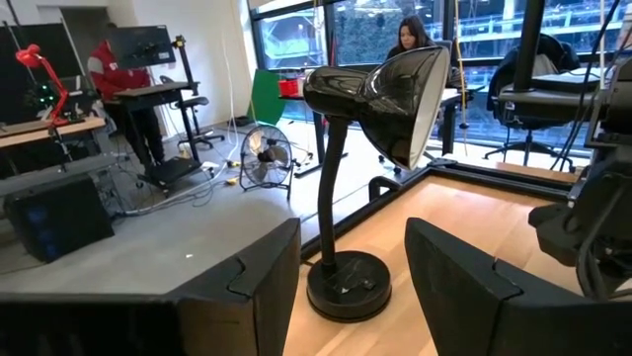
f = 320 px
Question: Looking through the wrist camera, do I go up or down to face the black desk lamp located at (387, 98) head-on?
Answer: up

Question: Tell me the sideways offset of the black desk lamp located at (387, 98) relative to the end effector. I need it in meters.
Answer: 0.059 metres right

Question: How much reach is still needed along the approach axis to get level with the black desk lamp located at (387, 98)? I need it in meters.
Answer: 0.241 metres

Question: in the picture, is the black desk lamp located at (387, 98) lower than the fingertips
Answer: no

